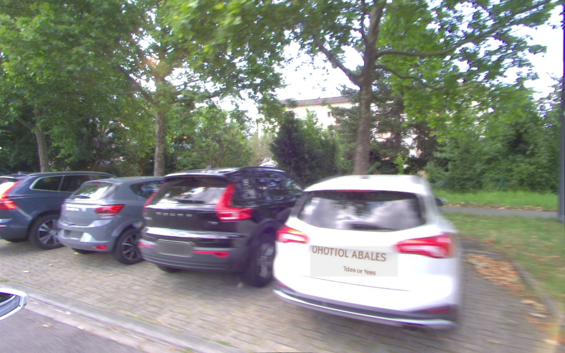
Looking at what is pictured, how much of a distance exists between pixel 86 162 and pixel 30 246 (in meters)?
23.3

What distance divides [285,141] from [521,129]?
15.2 meters

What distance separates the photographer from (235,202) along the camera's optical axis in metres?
3.69

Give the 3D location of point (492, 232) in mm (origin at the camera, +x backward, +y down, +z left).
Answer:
(-6684, 1122, -4845)

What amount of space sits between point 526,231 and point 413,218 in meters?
6.71

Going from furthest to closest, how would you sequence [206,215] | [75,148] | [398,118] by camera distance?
1. [398,118]
2. [75,148]
3. [206,215]

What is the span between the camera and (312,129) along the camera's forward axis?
60.2ft

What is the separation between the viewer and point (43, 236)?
634cm

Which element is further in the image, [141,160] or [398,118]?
[141,160]

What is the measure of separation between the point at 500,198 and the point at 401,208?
13.1 m

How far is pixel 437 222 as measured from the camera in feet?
8.03

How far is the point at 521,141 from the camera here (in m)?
18.7

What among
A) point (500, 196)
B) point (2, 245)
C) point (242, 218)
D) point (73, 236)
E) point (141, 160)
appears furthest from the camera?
point (141, 160)

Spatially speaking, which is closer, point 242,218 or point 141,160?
point 242,218

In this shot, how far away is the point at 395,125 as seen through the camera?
22367 mm

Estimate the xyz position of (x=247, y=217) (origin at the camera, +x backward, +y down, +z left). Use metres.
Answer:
(-3.67, 0.43, 0.44)

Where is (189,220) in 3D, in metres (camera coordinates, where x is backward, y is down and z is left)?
(-3.56, 0.46, 1.14)

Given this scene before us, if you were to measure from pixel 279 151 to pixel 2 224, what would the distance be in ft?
37.0

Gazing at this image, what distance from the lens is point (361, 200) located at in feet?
8.74

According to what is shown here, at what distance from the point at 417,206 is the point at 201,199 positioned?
246 centimetres

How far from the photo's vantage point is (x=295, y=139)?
15459 mm

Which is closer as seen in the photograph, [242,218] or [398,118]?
[242,218]

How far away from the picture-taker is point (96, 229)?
4.74m
